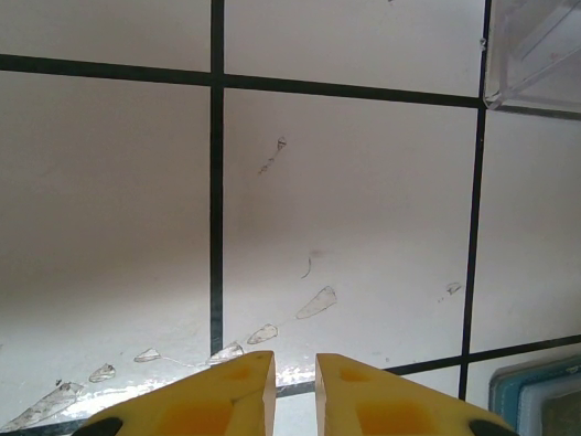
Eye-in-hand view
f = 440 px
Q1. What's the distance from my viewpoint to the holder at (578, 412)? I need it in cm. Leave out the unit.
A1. 18.9

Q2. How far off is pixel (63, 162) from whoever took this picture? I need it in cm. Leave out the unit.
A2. 11.6

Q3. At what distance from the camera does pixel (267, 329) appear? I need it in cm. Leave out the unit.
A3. 14.3

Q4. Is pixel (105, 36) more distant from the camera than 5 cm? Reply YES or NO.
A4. YES

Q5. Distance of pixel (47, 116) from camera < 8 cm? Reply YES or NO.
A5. NO

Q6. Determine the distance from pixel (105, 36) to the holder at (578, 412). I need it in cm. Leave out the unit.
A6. 23.2

